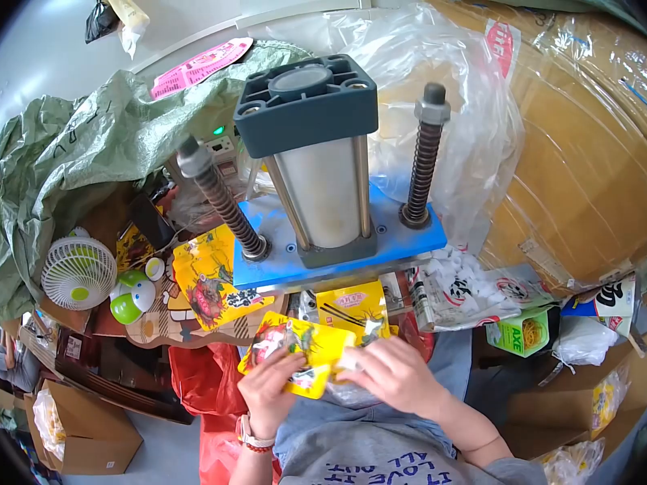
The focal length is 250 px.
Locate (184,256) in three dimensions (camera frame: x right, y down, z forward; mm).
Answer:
(-307, 31, 484)

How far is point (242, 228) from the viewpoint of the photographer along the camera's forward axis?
0.232 m

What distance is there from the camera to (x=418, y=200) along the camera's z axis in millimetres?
233

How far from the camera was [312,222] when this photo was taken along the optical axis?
0.196m

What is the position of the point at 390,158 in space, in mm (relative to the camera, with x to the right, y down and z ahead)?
(68, -85, 235)

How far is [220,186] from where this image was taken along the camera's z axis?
18.6 centimetres

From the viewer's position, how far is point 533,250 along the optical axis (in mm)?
242

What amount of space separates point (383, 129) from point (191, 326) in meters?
0.545

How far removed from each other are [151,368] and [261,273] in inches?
65.09

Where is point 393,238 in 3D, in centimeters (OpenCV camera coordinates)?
(7.3, -0.4, 25.5)

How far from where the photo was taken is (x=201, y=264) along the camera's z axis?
18.93 inches

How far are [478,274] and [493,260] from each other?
0.320 ft

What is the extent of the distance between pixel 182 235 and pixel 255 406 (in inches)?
21.06

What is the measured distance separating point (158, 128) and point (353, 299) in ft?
1.371

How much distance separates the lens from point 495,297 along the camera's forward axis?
1.300 feet

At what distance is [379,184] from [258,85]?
17.8cm

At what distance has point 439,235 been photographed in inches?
9.83

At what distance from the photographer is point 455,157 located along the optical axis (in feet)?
0.564
